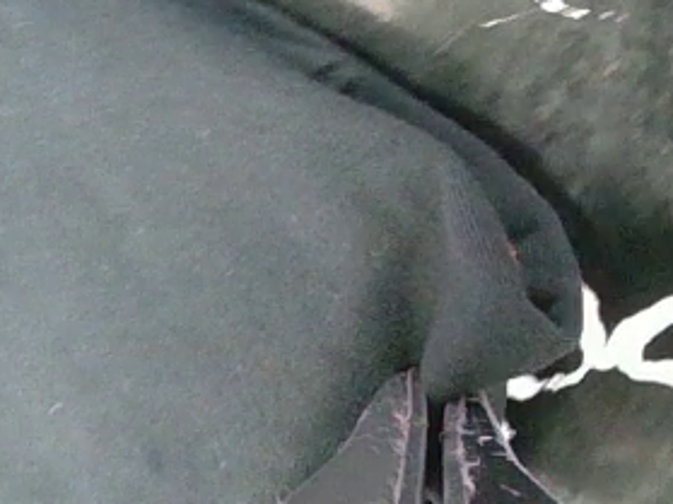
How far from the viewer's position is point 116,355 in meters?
0.194

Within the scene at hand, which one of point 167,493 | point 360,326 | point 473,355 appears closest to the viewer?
point 473,355

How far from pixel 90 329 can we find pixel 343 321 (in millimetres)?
57

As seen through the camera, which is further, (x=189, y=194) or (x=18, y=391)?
(x=18, y=391)

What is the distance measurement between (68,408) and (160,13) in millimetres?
82

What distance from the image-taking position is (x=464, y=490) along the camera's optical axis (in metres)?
0.096

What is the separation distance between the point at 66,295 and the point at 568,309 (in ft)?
0.336

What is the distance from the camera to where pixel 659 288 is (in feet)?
0.494

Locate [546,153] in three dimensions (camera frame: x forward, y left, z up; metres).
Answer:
(0.158, -0.036, 0.017)

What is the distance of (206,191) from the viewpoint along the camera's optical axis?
0.594 ft

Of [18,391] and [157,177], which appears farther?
[18,391]

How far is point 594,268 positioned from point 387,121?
4.4cm

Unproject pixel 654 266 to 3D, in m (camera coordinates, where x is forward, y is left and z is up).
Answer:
(0.151, -0.053, -0.002)

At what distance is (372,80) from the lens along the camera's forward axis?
17.1 cm

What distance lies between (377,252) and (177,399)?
0.174 ft

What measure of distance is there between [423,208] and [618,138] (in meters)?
0.035

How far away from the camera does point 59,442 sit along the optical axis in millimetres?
202

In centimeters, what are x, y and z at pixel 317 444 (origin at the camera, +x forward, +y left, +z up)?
(17.5, 0.3, -3.6)

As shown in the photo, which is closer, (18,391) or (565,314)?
(565,314)

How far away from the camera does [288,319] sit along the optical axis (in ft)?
0.576

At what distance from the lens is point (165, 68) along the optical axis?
0.595 feet

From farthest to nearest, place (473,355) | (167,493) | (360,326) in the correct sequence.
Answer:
(167,493) → (360,326) → (473,355)

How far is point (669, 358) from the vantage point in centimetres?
15.1
